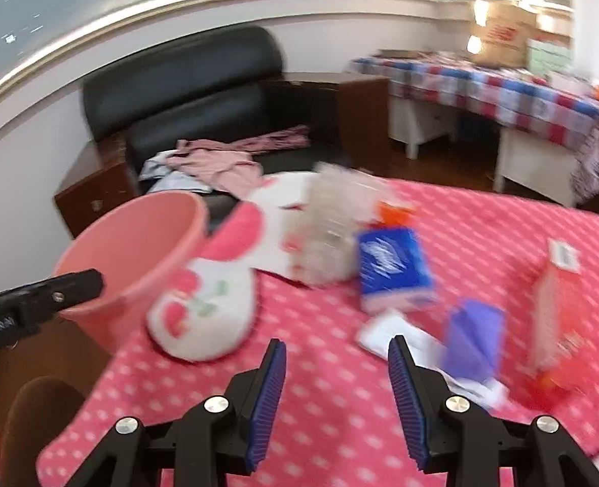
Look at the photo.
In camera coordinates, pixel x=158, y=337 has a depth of 0.235 meters.
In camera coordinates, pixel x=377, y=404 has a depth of 0.172 meters.
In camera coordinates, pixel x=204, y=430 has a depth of 0.064 meters.
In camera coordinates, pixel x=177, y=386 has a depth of 0.202 meters.
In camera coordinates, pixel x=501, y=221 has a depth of 0.275 meters.
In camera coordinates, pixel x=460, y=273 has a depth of 0.242 meters.
